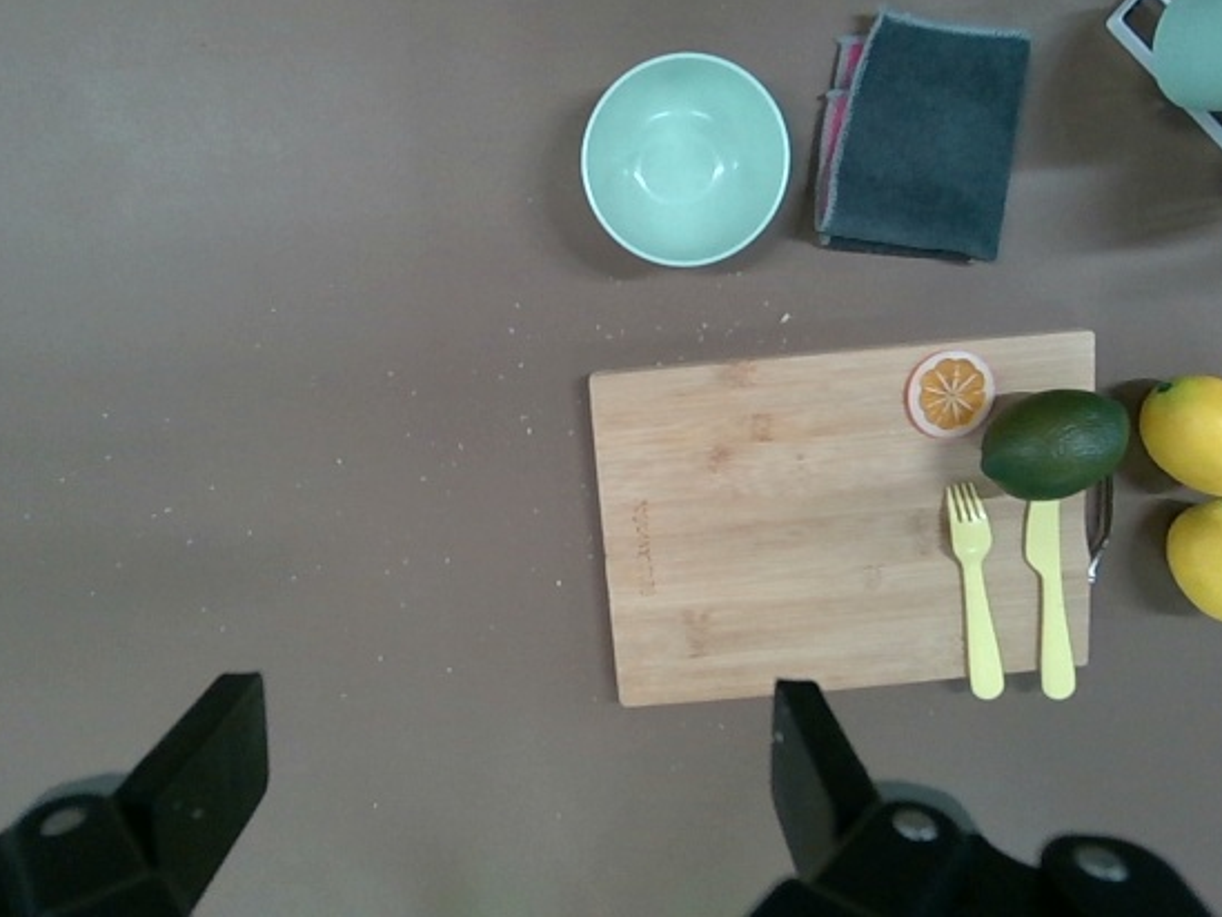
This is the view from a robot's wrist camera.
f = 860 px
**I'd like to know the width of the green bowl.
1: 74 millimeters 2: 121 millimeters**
2: 121 millimeters

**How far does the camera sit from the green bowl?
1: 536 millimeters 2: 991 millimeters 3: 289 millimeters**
1: 536 millimeters

